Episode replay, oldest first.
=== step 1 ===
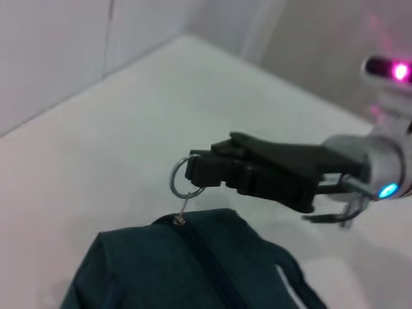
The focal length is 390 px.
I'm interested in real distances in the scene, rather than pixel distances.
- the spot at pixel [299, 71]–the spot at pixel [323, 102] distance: 63.7 cm
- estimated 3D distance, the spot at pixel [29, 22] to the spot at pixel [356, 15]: 105.7 cm
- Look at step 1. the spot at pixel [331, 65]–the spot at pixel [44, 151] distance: 105.3 cm
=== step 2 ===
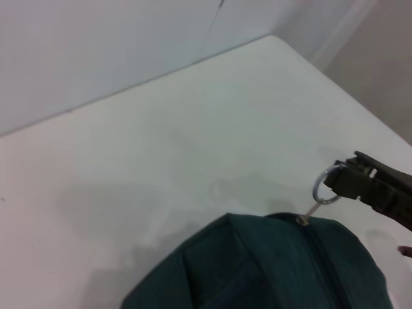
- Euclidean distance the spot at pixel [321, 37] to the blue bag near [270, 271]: 101.7 cm
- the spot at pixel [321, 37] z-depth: 110.6 cm
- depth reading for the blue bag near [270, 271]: 21.9 cm
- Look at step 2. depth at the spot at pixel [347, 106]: 76.2 cm
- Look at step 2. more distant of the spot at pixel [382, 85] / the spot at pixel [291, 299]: the spot at pixel [382, 85]
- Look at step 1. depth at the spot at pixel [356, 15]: 119.9 cm
